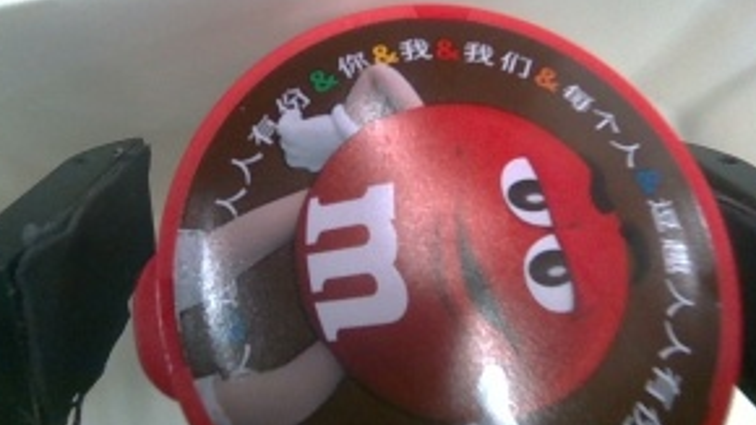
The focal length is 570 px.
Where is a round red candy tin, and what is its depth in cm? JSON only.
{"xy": [441, 272], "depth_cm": 5.9}
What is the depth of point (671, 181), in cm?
6.3
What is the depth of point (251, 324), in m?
0.058
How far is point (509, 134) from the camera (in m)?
0.067
